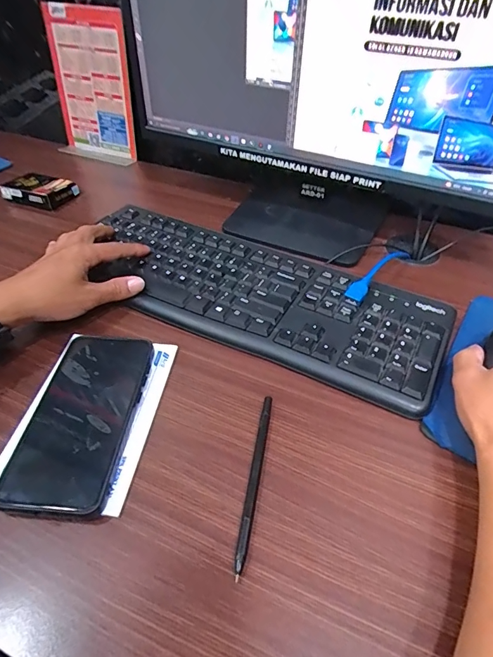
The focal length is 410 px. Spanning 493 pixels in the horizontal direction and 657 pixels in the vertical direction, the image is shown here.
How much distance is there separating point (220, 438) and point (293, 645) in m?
0.143

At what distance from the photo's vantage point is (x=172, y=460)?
318 millimetres

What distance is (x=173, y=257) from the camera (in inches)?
18.83

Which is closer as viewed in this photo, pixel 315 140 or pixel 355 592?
pixel 355 592

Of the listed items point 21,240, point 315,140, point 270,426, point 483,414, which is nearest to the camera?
point 483,414

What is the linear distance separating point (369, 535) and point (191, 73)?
0.701 m

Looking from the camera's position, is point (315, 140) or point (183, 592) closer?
point (183, 592)

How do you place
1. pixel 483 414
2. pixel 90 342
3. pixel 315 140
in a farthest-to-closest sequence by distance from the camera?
pixel 315 140
pixel 90 342
pixel 483 414

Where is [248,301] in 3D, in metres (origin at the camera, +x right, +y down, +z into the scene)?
(0.002, -0.028, 0.423)

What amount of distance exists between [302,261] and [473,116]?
21.7 centimetres

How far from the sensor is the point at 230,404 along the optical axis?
0.357 meters

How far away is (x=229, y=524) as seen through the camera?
0.933 ft

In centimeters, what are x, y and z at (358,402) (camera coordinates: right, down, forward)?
(9.8, 6.5, 35.6)

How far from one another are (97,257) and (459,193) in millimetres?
398

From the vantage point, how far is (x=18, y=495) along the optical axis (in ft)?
0.942

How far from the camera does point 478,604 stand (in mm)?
219

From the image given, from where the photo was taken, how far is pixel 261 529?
281 mm

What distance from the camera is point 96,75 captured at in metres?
0.680

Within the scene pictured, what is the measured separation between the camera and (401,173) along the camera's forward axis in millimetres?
458

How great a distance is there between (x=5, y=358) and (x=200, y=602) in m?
0.286

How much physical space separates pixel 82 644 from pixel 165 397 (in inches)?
6.90

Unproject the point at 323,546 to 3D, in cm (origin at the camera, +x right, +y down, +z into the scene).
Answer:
(5.2, 14.8, 27.5)

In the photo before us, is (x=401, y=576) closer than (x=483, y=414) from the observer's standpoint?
Yes
